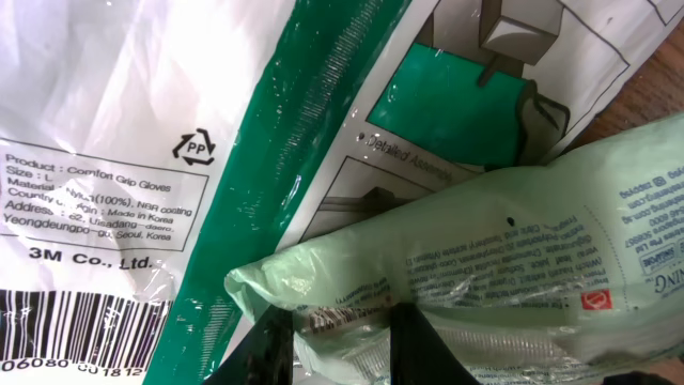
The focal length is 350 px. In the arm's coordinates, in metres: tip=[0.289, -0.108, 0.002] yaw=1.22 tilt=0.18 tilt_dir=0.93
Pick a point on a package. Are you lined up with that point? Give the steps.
Package: at (224, 126)
Going straight down, the gripper lands at: (339, 316)
Error right in the image ≈ -0.022 m
Error up in the image ≈ 0.055 m
Image right, in the arm's axes = (cos(yaw), sin(yaw)) = (cos(1.22), sin(1.22)) = (0.344, 0.939)
Image up, in the arm's axes = (-sin(yaw), cos(yaw)) = (-0.939, 0.344)
Move = error right · image right + error up · image up = -0.022 · (0.344, 0.939) + 0.055 · (-0.939, 0.344) = (-0.059, -0.002) m
Goal = tip + move = (0.289, -0.108) + (-0.059, -0.002) = (0.230, -0.110) m
Distance to move = √((-0.059)² + (-0.002)²) = 0.059 m
Lined up (within 0.02 m)? 0.059 ≥ 0.02, so no
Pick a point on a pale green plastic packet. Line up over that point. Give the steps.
Pale green plastic packet: at (532, 256)
Going straight down, the gripper lands at: (339, 316)
Error right in the image ≈ 0.045 m
Error up in the image ≈ 0.024 m
Image right, in the arm's axes = (cos(yaw), sin(yaw)) = (cos(1.22), sin(1.22)) = (0.344, 0.939)
Image up, in the arm's axes = (-sin(yaw), cos(yaw)) = (-0.939, 0.344)
Move = error right · image right + error up · image up = 0.045 · (0.344, 0.939) + 0.024 · (-0.939, 0.344) = (-0.007, 0.051) m
Goal = tip + move = (0.289, -0.108) + (-0.007, 0.051) = (0.282, -0.057) m
Distance to move = √((-0.007)² + 0.051²) = 0.051 m
Lined up before the move (within 0.02 m)? 0.051 ≥ 0.02, so no
